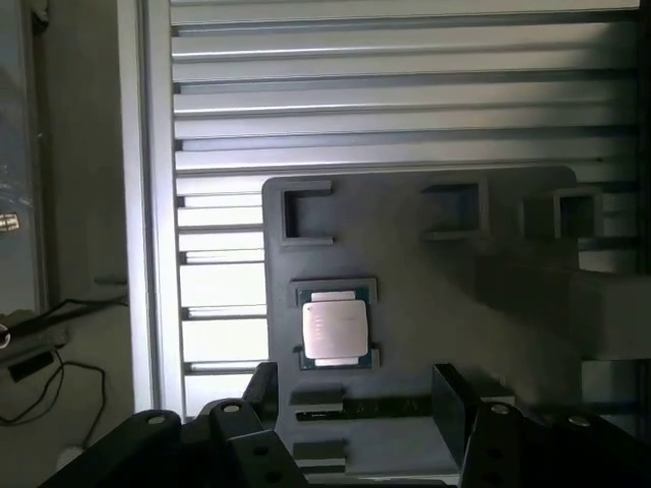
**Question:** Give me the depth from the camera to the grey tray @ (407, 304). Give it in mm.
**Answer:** The grey tray @ (407, 304) sits about 273 millimeters away.

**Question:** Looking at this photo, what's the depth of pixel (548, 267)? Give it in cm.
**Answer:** It's roughly 18.1 centimeters from the lens.

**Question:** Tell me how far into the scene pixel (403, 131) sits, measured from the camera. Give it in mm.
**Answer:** It's about 278 millimeters away.

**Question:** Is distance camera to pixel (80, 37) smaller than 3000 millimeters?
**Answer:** yep

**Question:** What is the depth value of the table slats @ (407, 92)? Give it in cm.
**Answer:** It's 27.6 centimeters away.

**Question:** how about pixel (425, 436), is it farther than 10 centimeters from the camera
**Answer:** yep

